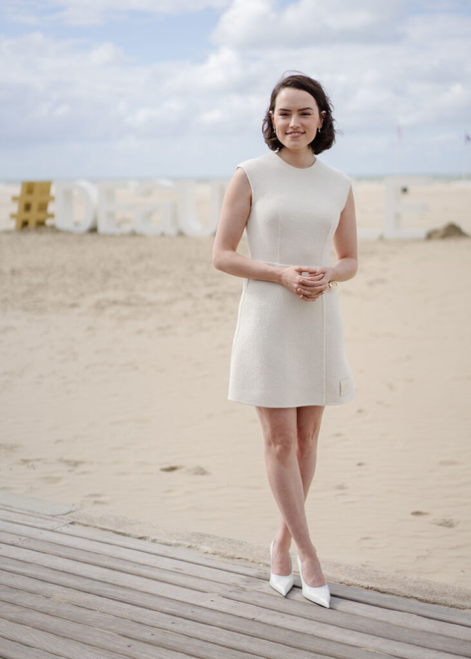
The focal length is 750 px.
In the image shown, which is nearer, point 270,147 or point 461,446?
point 270,147

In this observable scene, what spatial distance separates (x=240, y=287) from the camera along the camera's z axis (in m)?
11.5

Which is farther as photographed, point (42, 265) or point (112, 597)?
point (42, 265)

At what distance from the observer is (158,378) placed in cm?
711

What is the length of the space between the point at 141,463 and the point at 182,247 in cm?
1076

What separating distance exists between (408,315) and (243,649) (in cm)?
753

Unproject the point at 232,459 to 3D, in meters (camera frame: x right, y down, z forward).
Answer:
(-0.02, 0.89, 5.12)

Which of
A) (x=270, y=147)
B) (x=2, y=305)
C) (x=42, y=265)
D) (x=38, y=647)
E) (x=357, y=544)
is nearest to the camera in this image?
(x=38, y=647)

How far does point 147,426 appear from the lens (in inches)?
229

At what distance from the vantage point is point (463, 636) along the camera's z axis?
2385 mm

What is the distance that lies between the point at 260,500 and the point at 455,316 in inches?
218

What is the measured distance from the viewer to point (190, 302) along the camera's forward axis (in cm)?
1041

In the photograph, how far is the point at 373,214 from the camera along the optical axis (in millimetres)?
24672

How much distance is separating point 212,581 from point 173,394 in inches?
155

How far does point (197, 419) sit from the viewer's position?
5.98 meters

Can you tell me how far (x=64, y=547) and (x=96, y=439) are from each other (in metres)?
2.53

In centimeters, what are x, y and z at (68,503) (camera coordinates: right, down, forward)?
(-94, 98, 423)

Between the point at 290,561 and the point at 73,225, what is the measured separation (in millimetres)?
16677

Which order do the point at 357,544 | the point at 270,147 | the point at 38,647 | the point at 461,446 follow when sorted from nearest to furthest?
the point at 38,647 < the point at 270,147 < the point at 357,544 < the point at 461,446

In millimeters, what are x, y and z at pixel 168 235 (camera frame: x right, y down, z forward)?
(-1558, -2180, 17453)

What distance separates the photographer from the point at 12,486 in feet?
14.8

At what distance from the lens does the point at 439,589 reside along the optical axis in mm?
2762
